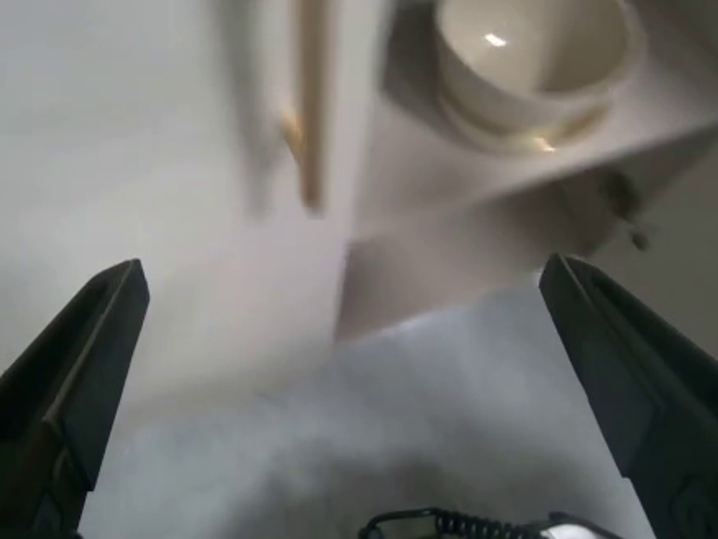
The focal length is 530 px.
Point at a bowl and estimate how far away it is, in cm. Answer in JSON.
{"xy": [541, 53], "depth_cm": 45.3}
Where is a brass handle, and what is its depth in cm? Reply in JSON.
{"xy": [311, 104], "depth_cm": 17.5}
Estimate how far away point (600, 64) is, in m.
0.40
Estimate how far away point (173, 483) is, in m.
0.73
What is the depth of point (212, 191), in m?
0.24
